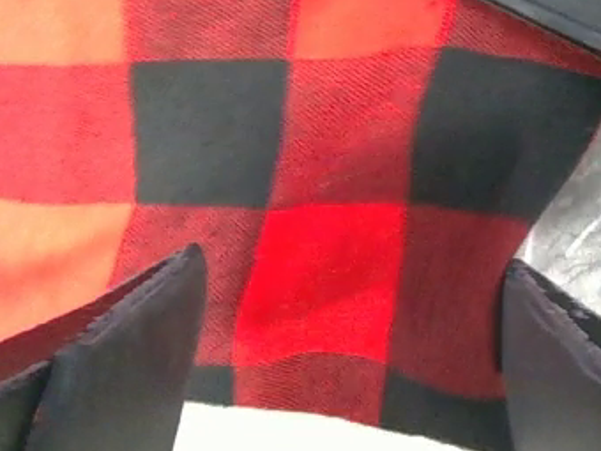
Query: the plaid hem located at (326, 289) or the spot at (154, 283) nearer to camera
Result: the spot at (154, 283)
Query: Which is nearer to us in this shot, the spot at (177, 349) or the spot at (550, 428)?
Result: the spot at (550, 428)
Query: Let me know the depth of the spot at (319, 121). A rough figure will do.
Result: 0.19 meters
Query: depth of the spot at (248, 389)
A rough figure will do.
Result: 0.20 meters
